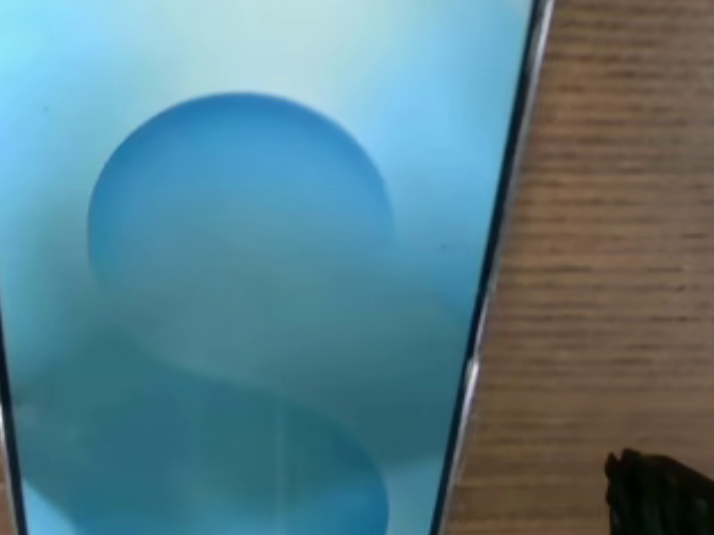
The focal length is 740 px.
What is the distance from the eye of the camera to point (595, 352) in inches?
5.16

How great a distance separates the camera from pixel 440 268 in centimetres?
11.0

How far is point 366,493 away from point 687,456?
0.063 meters

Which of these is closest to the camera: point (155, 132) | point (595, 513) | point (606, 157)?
point (155, 132)

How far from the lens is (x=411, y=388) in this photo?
0.393 ft

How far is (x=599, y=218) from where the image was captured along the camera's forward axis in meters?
0.120

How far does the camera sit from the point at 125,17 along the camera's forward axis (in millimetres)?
88

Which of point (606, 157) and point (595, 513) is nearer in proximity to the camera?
point (606, 157)

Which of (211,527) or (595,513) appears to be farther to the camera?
(595,513)

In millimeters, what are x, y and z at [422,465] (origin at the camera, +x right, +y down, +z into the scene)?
(11, 34, 128)

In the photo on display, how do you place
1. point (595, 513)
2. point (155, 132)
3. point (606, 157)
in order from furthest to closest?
point (595, 513), point (606, 157), point (155, 132)

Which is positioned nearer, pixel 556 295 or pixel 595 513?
pixel 556 295

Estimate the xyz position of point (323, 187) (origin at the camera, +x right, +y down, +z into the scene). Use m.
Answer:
(-0.005, -0.011, 0.101)

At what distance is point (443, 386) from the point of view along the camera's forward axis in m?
0.121

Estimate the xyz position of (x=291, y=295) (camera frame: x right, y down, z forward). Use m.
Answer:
(-0.010, 0.004, 0.108)

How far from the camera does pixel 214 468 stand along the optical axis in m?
0.120

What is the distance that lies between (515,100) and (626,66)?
0.060 feet

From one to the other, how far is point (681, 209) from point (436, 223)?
0.139 ft

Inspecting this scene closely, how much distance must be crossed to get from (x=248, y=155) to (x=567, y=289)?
0.193 ft

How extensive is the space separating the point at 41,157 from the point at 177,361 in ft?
0.119

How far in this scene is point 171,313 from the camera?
107mm

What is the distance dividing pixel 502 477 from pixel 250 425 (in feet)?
0.169

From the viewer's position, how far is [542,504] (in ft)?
0.479
